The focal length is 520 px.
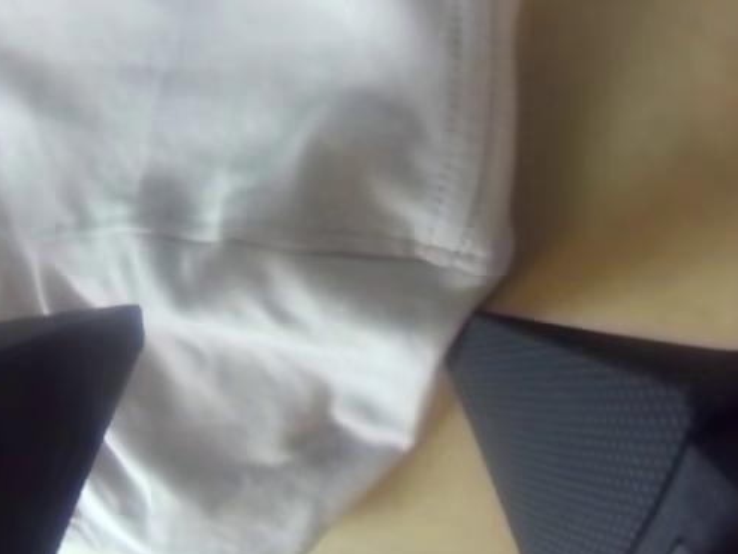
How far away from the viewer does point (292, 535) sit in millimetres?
149

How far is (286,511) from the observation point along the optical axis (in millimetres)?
146

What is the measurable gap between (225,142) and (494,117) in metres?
0.06

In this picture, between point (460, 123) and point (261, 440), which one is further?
point (261, 440)

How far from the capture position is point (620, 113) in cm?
9.4

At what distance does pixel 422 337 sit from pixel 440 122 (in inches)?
1.70

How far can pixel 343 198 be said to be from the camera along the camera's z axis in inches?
4.03

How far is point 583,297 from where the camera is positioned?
0.11 meters

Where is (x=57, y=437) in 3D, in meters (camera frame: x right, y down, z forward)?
(-0.050, 0.030, 0.072)

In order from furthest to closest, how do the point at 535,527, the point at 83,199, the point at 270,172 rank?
the point at 83,199 > the point at 270,172 > the point at 535,527

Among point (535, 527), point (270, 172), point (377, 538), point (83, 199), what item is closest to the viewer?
point (535, 527)

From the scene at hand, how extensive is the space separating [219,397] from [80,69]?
9.8 centimetres

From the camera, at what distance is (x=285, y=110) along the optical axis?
0.10 meters

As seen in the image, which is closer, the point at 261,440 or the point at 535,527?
the point at 535,527

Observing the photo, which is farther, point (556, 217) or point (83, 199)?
point (83, 199)

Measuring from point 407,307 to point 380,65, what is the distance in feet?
0.16

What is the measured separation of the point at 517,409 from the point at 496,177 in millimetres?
46

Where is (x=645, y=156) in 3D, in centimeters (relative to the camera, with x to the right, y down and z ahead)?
(6.0, -2.3, 9.6)

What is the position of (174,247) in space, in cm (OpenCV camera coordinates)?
(-4.5, -0.6, 11.4)

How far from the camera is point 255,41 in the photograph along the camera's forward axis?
105mm

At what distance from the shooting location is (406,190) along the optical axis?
0.10m

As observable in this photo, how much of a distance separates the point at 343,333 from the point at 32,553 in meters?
0.07

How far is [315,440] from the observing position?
13.0 centimetres
